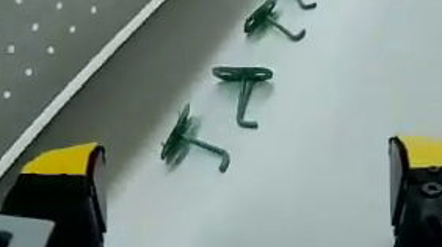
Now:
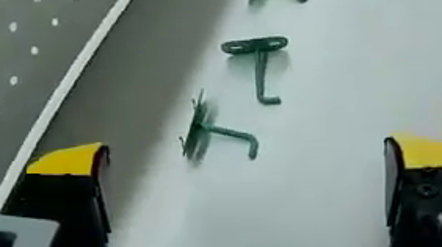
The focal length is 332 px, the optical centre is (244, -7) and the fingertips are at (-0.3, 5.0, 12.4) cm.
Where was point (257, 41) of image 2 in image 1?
[246, 70]
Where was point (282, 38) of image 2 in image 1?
[269, 70]
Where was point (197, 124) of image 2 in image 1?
[179, 134]
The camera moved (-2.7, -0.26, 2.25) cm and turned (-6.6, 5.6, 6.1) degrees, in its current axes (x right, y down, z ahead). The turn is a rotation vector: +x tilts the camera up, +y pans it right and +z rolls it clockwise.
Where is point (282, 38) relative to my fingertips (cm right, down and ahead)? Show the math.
Match in image 1: (269, 70)
Lens distortion: small
Corrected for the turn = (269, 70) rotated by (6.6, -5.6, -6.1) degrees = (242, 29)
Parallax in x = 242 − 282 = -40 px
Pixels from centre = 242 − 244 = -2 px
Depth = (focal length × move right − pixels from centre × move ahead) ÷ parallax = (332 × (-2.7) − (-2) × 2.25) ÷ (-40) = (-896.4 − (-4.5)) ÷ (-40) = -891.9 ÷ (-40) = 22.3 cm
Right of the camera = (x − centre x) × depth ÷ focal length = (282 − 244) × 22.3 ÷ 332 = 2.6 cm
Down from the camera = (y − centre y) × depth ÷ focal length = (38 − (-7)) × 22.3 ÷ 332 = 3.0 cm
From the fingertips = (right, down, depth) − fingertips = (2.6, 3.0, 22.3) − (-0.3, 5.0, 12.4) = (2.9, -2.0, 9.9) cm
Between the fingers? no
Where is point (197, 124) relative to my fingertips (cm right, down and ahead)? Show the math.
Match in image 1: (179, 134)
Lens distortion: large, but it has little effect on this depth
Corrected for the turn = (179, 134) rotated by (6.6, -5.6, -6.1) degrees = (161, 101)
Parallax in x = 161 − 197 = -36 px
Pixels from centre = 161 − 244 = -83 px
Depth = (focal length × move right − pixels from centre × move ahead) ÷ parallax = (332 × (-2.7) − (-83) × 2.25) ÷ (-36) = (-896.4 − (-186.75)) ÷ (-36) = -709.65 ÷ (-36) = 19.7 cm
Right of the camera ≈ -3.0 cm
Down from the camera ≈ 8.3 cm
From the fingertips = (right, down, depth) − fingertips = (-3.0, 8.3, 19.7) − (-0.3, 5.0, 12.4) = (-2.7, 3.3, 7.3) cm
Between the fingers? no
